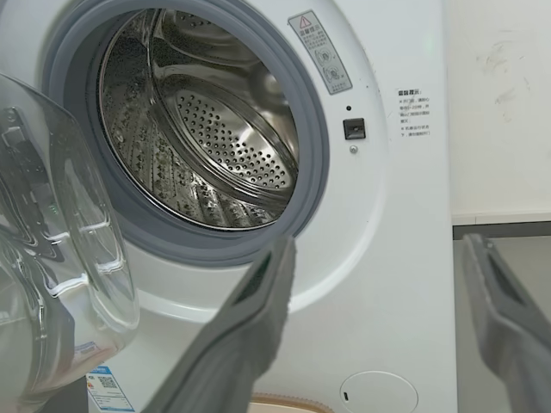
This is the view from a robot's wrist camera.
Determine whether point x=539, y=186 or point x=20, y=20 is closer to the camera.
Point x=20, y=20
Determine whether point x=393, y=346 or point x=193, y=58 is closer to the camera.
Point x=393, y=346
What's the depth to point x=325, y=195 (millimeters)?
500 mm
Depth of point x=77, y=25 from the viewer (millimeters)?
508 mm
